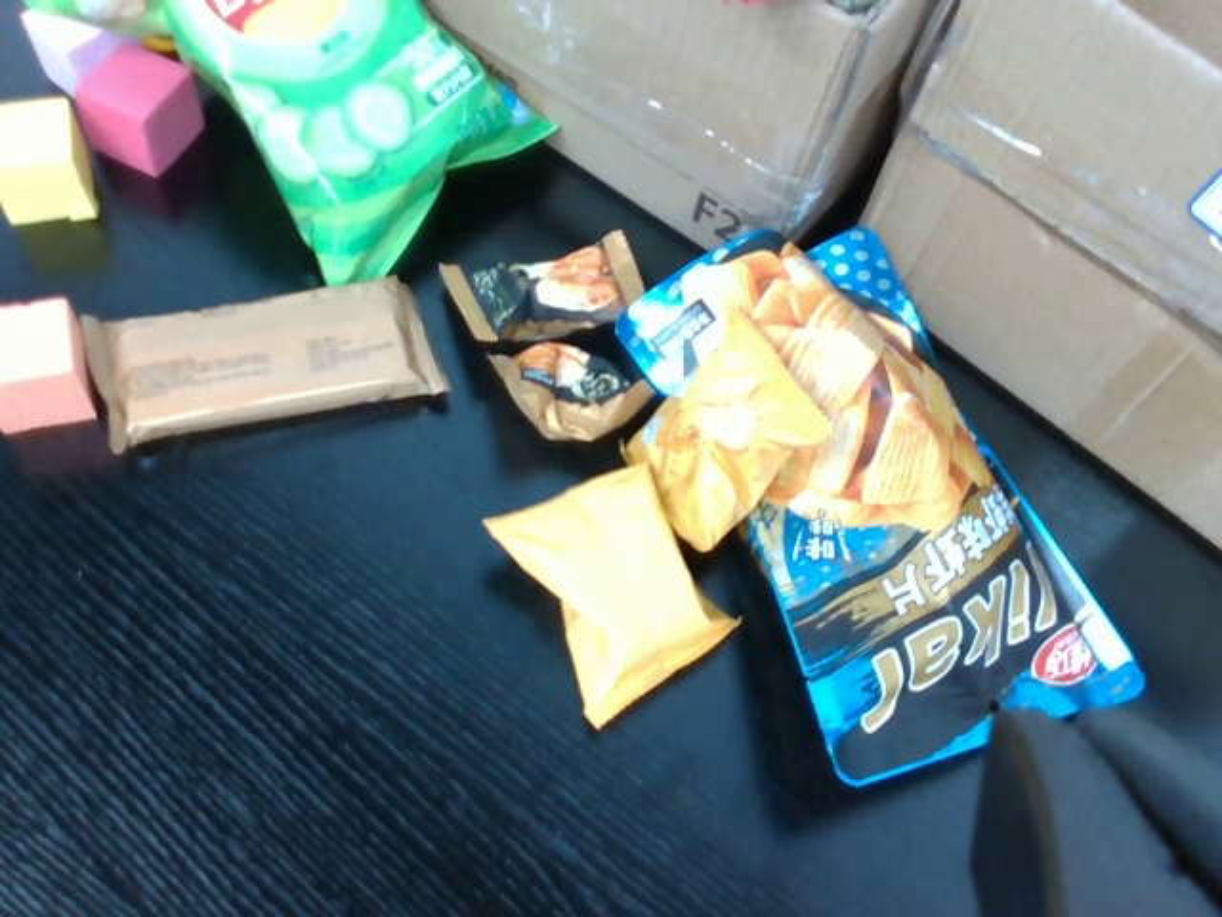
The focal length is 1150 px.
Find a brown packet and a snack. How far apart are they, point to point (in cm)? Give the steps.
Brown packet: at (294, 354), depth ≈ 48.4 cm
Snack: at (579, 291), depth ≈ 51.2 cm
Offset in the image plane ≈ 12.2 cm
Depth offset = 51.2 - 48.4 = 2.8 cm
Total distance = √(offset in the image plane² + depth offset²) = √(12.2² + 2.8²) = 12.5 cm
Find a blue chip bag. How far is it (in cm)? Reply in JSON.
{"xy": [936, 610], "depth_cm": 43.2}
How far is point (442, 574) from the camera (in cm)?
46.1
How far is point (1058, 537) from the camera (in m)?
0.516
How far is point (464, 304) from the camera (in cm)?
50.3
